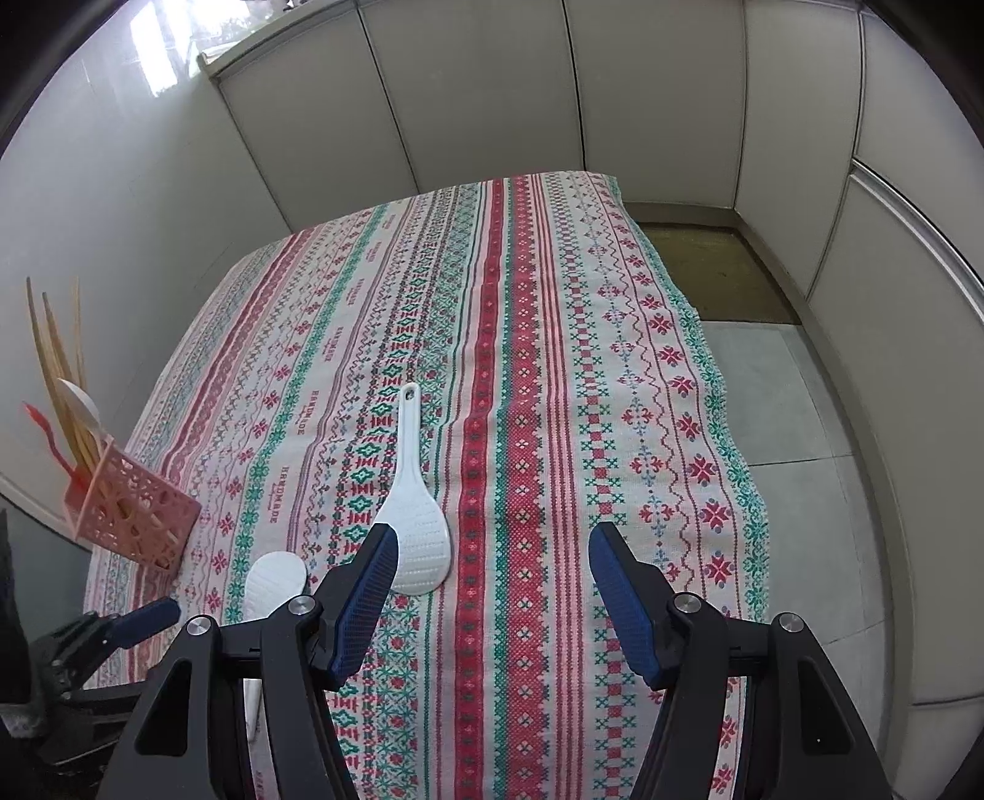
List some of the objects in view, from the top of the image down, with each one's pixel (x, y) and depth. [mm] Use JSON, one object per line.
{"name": "patterned tablecloth", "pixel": [567, 383], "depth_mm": 234}
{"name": "white rice paddle", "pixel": [419, 525], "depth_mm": 190}
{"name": "white rice paddle", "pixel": [276, 578], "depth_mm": 187}

